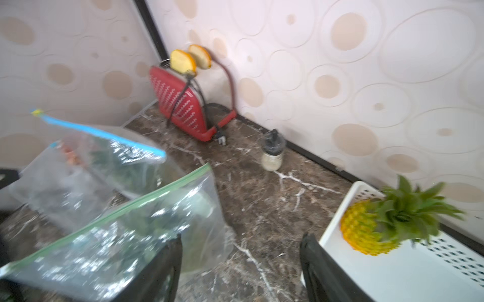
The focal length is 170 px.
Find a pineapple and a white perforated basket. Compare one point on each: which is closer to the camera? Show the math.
Pineapple: pixel (379, 222), depth ≈ 30.3 cm
White perforated basket: pixel (439, 272), depth ≈ 36.4 cm
Comparison: 30.3 < 36.4
Answer: pineapple
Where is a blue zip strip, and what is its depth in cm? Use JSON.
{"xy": [83, 128], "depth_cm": 26.2}
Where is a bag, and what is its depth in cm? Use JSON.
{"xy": [88, 265], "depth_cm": 21.5}
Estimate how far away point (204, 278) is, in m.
0.396
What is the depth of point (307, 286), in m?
0.086
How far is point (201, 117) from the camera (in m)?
0.526
